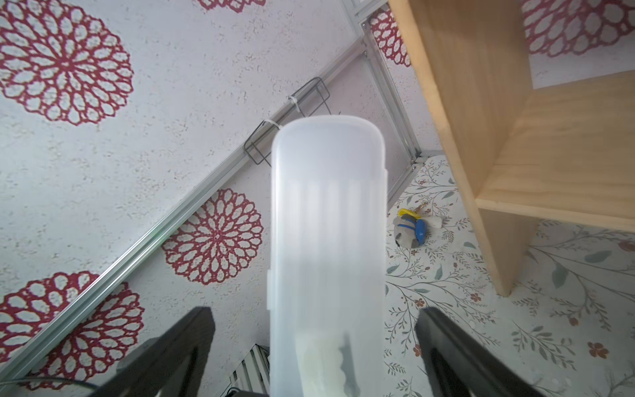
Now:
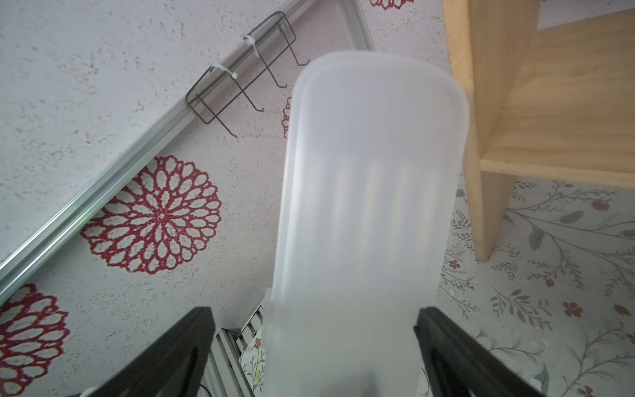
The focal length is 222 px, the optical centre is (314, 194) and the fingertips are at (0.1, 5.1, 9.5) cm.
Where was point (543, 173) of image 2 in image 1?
[527, 211]
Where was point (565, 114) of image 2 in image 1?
[547, 163]
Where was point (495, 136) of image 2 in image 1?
[489, 179]
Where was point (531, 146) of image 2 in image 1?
[518, 189]
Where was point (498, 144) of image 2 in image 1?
[491, 186]
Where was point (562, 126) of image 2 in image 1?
[544, 173]
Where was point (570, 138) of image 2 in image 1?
[549, 183]
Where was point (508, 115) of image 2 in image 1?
[502, 162]
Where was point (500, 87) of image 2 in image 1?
[490, 136]
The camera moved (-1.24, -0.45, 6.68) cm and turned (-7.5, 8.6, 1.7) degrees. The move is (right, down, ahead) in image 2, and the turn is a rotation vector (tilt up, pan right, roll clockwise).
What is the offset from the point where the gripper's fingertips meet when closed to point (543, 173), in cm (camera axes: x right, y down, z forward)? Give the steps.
In image 1: (527, 211)
Lens distortion: small
Corrected for the turn = (527, 211) rotated by (7.5, -8.6, -1.7) degrees = (471, 176)
Parallax in x = 471 - 543 = -72 px
Pixels from centre = 471 - 314 = 157 px
Depth = (focal length × move right - pixels from centre × move ahead) / parallax = (222 × (-1.24) - 157 × 6.68) / (-72) = (-275.28 - 1048.76) / (-72) = -1324.04 / (-72) = 18.4 cm
Right of the camera = (x - centre x) × depth / focal length = (543 - 314) × 18.4 / 222 = 19.0 cm
Down from the camera = (y - centre y) × depth / focal length = (173 - 194) × 18.4 / 222 = -1.7 cm
From the fingertips = (right, down, depth) - fingertips = (19.0, -1.7, 18.4) - (0.1, 5.1, 9.5) = (18.9, -6.8, 8.9) cm
Between the fingers? no
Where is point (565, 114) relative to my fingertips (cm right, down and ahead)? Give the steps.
In image 1: (547, 163)
Lens distortion: small
Corrected for the turn = (547, 163) rotated by (7.5, -8.6, -1.7) degrees = (490, 133)
Parallax in x = 490 - 565 = -75 px
Pixels from centre = 490 - 314 = 176 px
Depth = (focal length × move right - pixels from centre × move ahead) / parallax = (222 × (-1.24) - 176 × 6.68) / (-75) = (-275.28 - 1175.68) / (-75) = -1450.96 / (-75) = 19.3 cm
Right of the camera ≈ 21.9 cm
Down from the camera ≈ -6.5 cm
From the fingertips = (right, down, depth) - fingertips = (21.9, -6.5, 19.3) - (0.1, 5.1, 9.5) = (21.8, -11.6, 9.8) cm
Between the fingers? no
